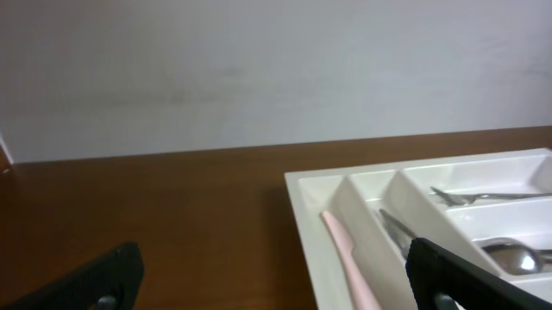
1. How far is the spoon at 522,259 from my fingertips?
36.0 centimeters.
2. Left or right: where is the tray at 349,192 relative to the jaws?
Right.
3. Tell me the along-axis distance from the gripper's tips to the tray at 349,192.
27.0 centimeters.
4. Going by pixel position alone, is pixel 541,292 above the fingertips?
No.
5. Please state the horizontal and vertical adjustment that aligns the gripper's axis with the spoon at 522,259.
Right: 27.6 centimeters, then down: 16.9 centimeters.
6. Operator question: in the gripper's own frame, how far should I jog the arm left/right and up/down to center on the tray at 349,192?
Right: 10.5 centimeters, then down: 15.4 centimeters.
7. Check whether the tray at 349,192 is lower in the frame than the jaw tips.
No.
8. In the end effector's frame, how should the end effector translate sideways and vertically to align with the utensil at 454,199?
Right: 27.5 centimeters, then down: 17.7 centimeters.
